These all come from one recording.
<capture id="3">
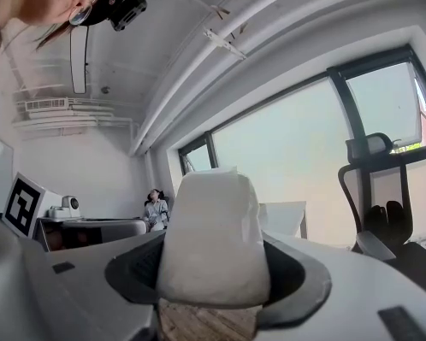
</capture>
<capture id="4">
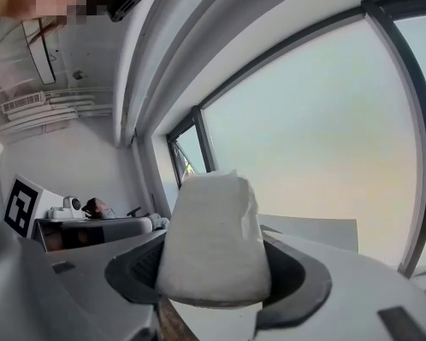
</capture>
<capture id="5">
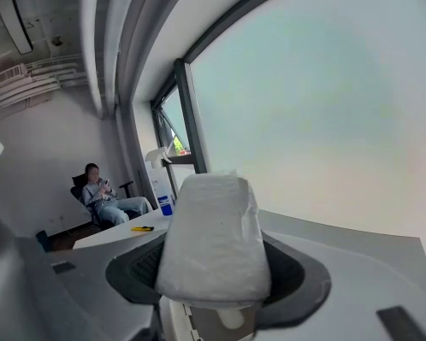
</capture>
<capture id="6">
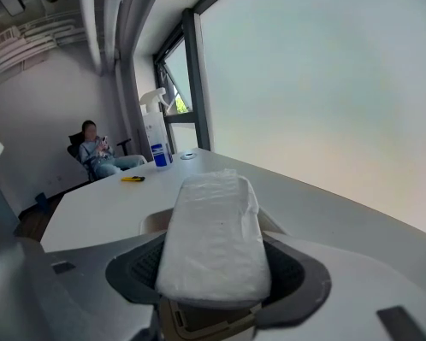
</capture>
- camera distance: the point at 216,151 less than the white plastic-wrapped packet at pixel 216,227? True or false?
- False
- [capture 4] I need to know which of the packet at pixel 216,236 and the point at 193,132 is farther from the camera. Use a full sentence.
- Between the packet at pixel 216,236 and the point at 193,132, the more distant from the lens is the point at 193,132.
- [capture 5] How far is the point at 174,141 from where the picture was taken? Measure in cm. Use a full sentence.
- Looking through the camera, the point at 174,141 is about 178.7 cm away.
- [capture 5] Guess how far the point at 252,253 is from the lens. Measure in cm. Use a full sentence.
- The camera is separated from the point at 252,253 by 7.2 cm.
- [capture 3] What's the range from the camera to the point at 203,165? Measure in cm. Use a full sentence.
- In camera coordinates, the point at 203,165 has a depth of 228.2 cm.
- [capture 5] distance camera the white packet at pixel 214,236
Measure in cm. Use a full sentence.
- The camera is separated from the white packet at pixel 214,236 by 7.9 cm.
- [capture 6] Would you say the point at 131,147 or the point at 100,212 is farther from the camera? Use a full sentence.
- Comparing how far the point at 131,147 and the point at 100,212 are from the camera, the farther is the point at 131,147.
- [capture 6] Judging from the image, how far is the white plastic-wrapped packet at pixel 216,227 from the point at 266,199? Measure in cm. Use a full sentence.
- Measured point to point, the white plastic-wrapped packet at pixel 216,227 and the point at 266,199 are 19.2 cm apart.
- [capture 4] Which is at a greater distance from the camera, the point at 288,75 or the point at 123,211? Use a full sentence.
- Comparing how far the point at 288,75 and the point at 123,211 are from the camera, the farther is the point at 123,211.
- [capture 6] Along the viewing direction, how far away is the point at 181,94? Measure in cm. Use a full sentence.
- The distance from the camera to the point at 181,94 is 142.1 cm.
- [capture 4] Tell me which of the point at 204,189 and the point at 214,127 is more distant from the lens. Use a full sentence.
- Of the pair the point at 204,189 and the point at 214,127, the one farther out is the point at 214,127.
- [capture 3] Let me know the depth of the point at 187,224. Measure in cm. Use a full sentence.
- The point at 187,224 is at a depth of 8.3 cm.
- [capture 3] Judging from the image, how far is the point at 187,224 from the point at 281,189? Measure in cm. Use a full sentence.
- Going straight from the point at 187,224 to the point at 281,189 covers 142.6 cm.
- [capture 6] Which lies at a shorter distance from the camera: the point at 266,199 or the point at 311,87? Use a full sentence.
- Looking at the point at 266,199 and the point at 311,87, what sits nearer the lens is the point at 266,199.
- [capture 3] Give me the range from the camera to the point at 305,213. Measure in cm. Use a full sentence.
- The scene depth at the point at 305,213 is 75.7 cm.
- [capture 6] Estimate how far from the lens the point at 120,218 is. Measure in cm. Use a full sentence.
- The distance from the camera to the point at 120,218 is 22.1 cm.
